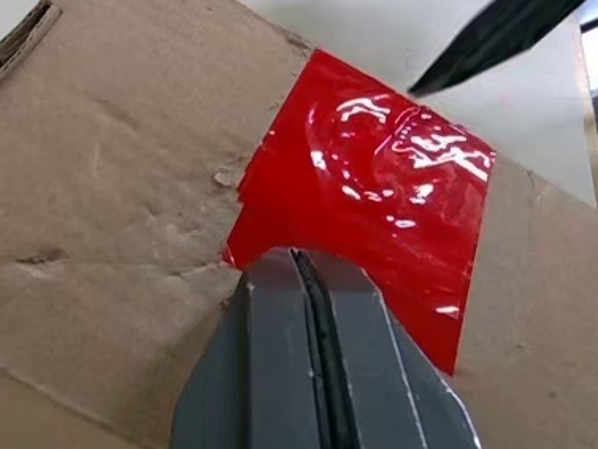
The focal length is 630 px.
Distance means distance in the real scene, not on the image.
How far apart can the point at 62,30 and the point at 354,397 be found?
0.092m

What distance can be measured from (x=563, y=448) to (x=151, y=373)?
0.250ft

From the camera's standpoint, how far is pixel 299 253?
0.095 meters

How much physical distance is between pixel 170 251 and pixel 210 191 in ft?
0.047

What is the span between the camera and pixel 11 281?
87 mm

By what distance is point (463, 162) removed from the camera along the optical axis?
0.136m

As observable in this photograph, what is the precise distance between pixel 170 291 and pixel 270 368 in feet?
0.126

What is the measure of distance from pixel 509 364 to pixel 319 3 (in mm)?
165

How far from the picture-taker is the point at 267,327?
0.068 metres

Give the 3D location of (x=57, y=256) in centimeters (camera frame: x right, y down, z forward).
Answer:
(-3.6, 0.5, 9.1)

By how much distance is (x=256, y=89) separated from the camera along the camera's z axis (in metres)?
0.124

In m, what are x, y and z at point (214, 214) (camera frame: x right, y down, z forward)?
(-0.015, -0.002, 0.107)

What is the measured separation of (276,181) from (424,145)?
1.41 inches

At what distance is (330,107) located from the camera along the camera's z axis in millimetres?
129

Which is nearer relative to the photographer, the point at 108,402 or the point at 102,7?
the point at 108,402

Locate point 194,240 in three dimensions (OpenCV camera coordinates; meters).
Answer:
(-0.017, 0.003, 0.103)

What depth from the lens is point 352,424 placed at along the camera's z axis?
0.059 metres

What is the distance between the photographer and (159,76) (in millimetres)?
117

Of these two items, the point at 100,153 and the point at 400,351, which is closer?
the point at 400,351

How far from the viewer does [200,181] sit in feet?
0.356

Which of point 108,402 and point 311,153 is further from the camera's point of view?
point 311,153
